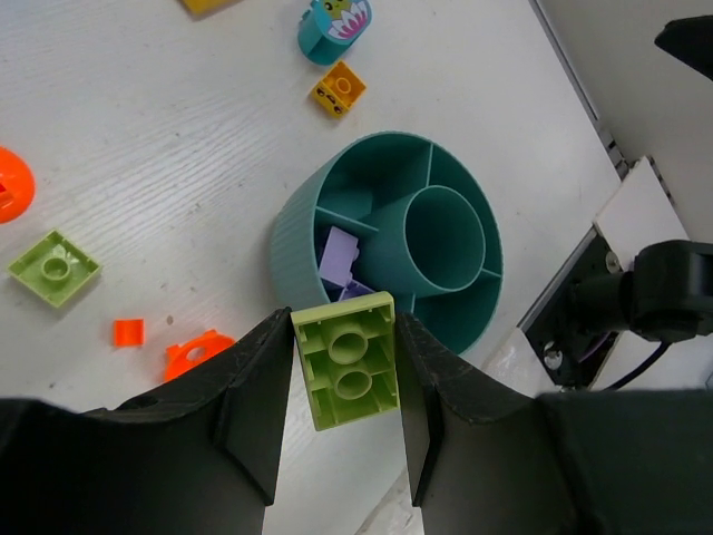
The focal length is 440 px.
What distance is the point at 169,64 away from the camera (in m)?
0.301

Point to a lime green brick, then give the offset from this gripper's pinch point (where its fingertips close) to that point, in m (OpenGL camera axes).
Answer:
(345, 359), offset (0.001, -0.012, 0.005)

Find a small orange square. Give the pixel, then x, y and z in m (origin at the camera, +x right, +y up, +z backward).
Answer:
(339,88), at (-0.017, 0.152, -0.357)

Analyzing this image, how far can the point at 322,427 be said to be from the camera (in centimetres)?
14.7

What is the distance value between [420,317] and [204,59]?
0.246 m

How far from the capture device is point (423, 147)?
0.945 feet

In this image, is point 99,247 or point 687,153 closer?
point 99,247

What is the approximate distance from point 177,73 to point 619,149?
61.9 cm

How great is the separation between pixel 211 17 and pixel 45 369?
266mm

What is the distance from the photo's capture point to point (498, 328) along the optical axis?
0.430m

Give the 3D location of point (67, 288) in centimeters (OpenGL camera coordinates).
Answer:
(-16.0, -0.8, -23.6)

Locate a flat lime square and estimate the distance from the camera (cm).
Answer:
(55, 269), 23.5 cm

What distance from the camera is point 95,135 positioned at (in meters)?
0.270

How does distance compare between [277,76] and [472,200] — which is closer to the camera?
[472,200]

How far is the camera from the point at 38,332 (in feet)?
0.792

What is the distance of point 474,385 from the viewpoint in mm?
83

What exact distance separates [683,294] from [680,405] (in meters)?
0.421

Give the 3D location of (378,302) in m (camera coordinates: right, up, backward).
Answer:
(0.006, -0.009, -0.136)

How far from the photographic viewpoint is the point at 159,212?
0.932 feet

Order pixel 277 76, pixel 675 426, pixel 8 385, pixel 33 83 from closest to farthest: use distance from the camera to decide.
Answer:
pixel 675 426 → pixel 8 385 → pixel 33 83 → pixel 277 76
